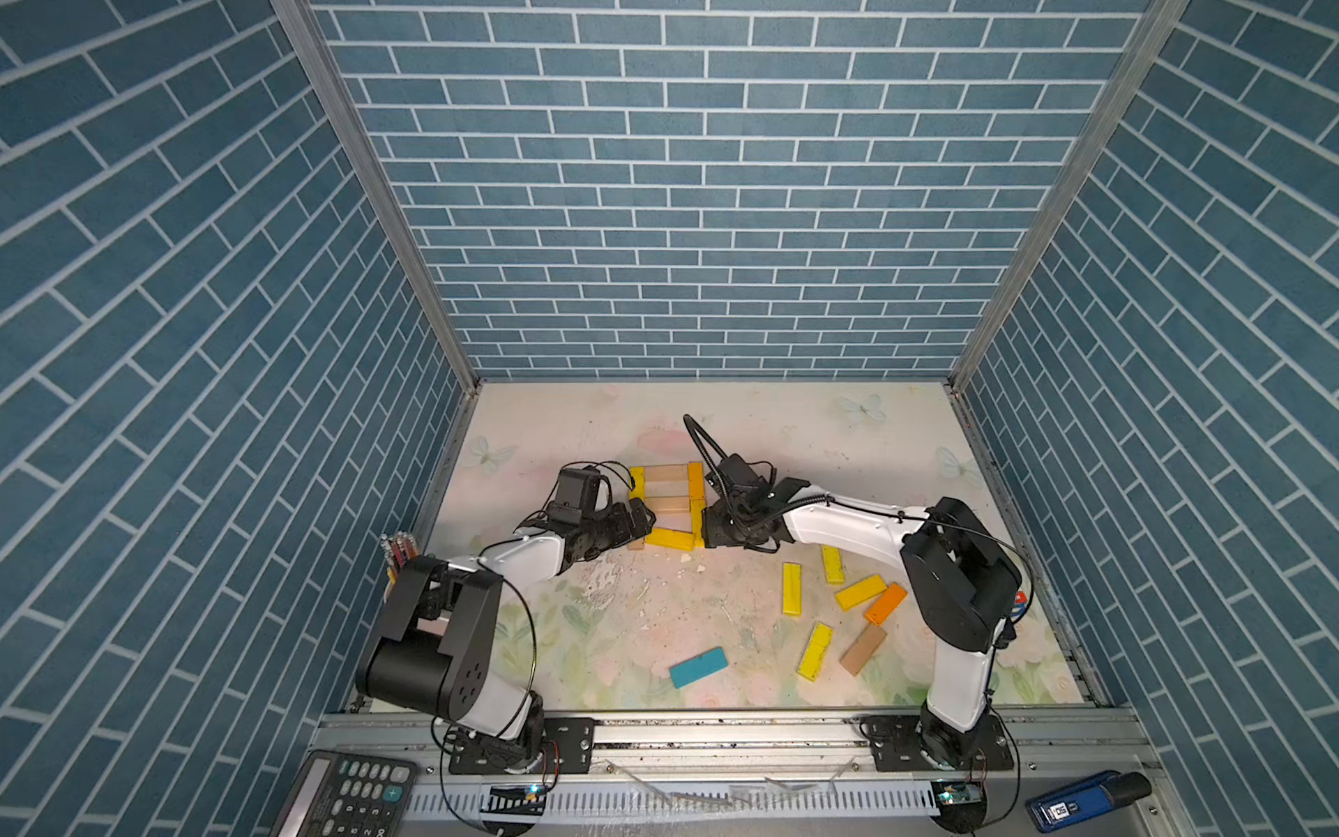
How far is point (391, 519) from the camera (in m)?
0.959
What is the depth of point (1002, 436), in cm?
111.7
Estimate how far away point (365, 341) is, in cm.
88.0
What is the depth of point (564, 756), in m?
0.740
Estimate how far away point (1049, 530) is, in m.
0.977
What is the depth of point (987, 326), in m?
1.124
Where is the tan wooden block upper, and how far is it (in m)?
(657, 478), 1.060 m
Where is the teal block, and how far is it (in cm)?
(691, 669), 81.9 cm
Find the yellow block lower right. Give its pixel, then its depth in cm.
(811, 660), 82.7 cm
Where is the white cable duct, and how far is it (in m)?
(886, 798), 0.720 m
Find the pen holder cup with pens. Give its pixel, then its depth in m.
(399, 547), 0.774 m
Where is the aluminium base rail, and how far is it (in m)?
(625, 750), 0.760 m
